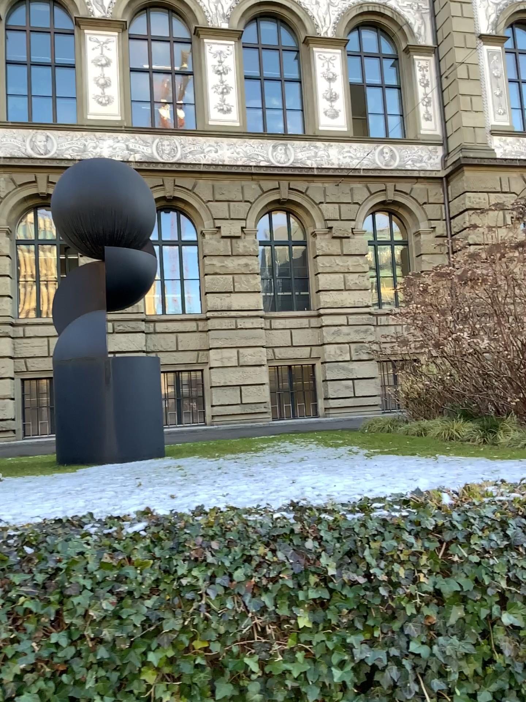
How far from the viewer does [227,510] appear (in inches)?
99.8

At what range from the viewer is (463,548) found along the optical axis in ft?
7.69

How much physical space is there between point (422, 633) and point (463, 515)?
1.79 feet

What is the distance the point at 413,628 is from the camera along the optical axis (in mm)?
2141

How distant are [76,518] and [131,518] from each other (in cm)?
24

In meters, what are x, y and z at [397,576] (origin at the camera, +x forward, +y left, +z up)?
(2.22, -0.52, -0.89)

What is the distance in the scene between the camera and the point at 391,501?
2.65m

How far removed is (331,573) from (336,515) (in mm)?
306

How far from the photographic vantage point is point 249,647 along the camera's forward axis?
6.71 ft

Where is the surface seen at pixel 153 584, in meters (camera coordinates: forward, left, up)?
(2.03, 0.38, -0.84)

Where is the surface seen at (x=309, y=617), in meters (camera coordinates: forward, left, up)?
(2.08, -0.17, -0.98)

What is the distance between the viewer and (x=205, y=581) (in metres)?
2.07

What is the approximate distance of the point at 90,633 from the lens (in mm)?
1926

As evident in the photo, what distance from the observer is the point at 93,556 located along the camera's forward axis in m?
2.08

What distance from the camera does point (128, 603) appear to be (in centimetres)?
198
